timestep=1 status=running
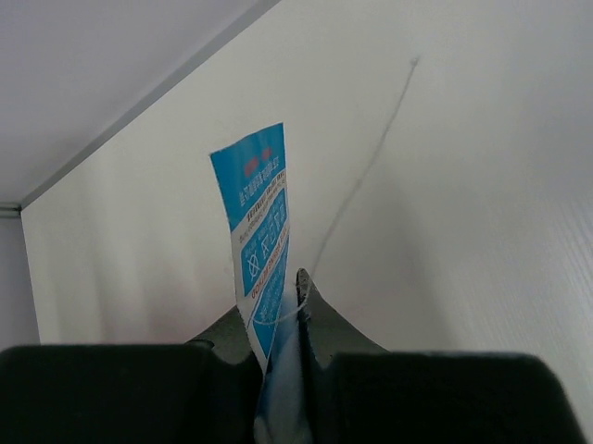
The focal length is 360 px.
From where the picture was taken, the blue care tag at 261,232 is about 7.7 cm away.
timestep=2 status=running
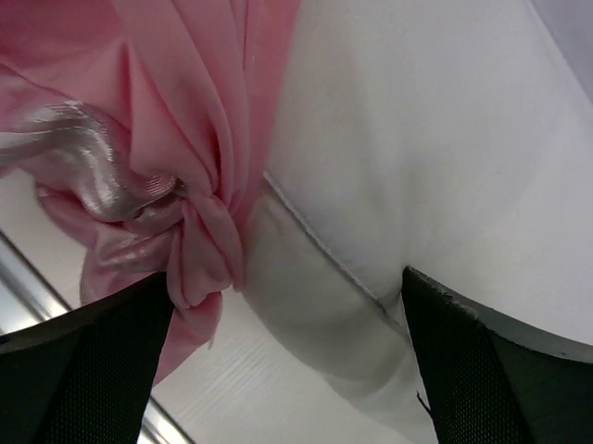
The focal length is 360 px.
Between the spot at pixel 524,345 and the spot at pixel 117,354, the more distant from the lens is the spot at pixel 117,354.
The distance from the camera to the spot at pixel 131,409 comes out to 10.8 cm.
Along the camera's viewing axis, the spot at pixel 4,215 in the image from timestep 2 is 27.3 cm out.
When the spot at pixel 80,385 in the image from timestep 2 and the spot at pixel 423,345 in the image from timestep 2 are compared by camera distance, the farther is the spot at pixel 423,345 in the image from timestep 2.
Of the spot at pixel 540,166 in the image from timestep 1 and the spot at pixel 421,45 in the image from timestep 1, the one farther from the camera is the spot at pixel 421,45 in the image from timestep 1.
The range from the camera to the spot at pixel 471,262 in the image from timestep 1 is 31.2 cm.
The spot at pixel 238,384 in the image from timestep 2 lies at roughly 32.2 cm from the camera.
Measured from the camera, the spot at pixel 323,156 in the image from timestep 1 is 38.9 cm away.
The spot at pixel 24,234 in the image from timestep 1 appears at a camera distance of 78.8 cm.
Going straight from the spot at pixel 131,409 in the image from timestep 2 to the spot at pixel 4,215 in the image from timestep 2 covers 24.7 cm.
